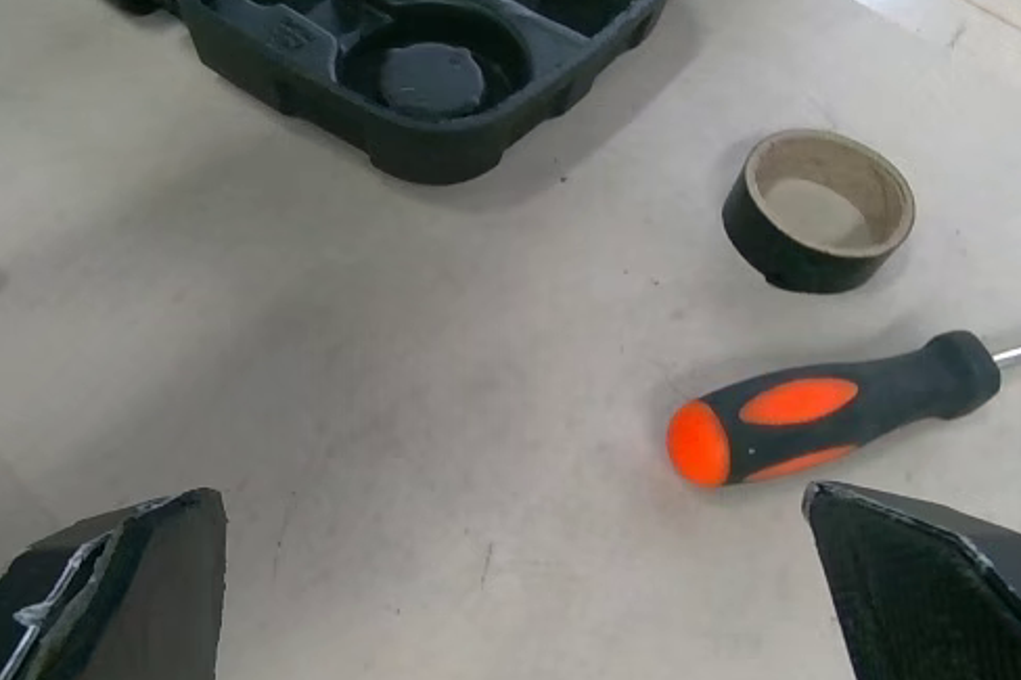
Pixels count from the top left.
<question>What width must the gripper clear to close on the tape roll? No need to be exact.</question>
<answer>~5 cm</answer>
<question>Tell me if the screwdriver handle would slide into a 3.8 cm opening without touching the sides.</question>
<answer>yes</answer>
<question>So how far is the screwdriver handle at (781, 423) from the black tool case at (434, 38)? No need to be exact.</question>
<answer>~16 cm</answer>
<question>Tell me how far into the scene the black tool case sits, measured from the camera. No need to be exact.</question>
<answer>~26 cm</answer>
